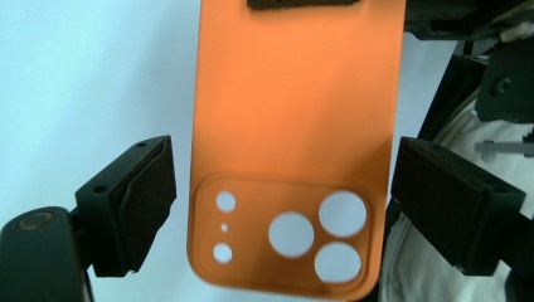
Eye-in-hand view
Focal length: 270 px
Need the closer of point (x=180, y=263) and point (x=354, y=24) to the camera.
=> point (x=354, y=24)
So how far away from us is the case @ (x=296, y=113) in this picture? A rough figure will do.
=> The camera is 98 millimetres from the case @ (x=296, y=113).
Judge whether point (x=285, y=142) lies more than 50 millimetres away from the camera.
=> yes
Which lies at the greater depth: point (x=367, y=266) or point (x=391, y=250)?
=> Point (x=391, y=250) sits farther back.
which of point (x=444, y=213) and point (x=354, y=142) does the camera see from farther away
=> Looks like point (x=354, y=142).
